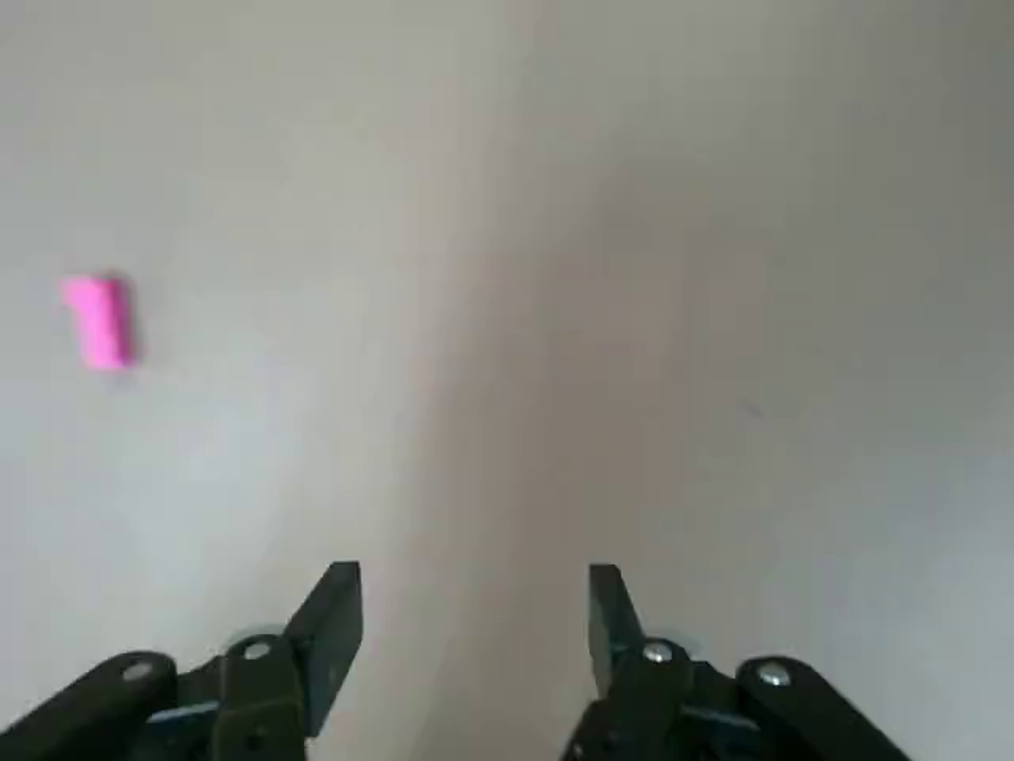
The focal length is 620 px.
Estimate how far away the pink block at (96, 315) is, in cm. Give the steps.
Real span ≈ 4.0 cm
Opposite edges: (90, 276), (106, 370)
Span in the image = sqrt((106 - 90)^2 + (370 - 276)^2) = 95 px
Depth = focal length * real span / span in the image = 620 * 4.0 / 95 = 26.1 cm
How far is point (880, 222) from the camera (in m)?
0.256
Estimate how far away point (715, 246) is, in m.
0.258
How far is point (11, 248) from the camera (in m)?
0.261
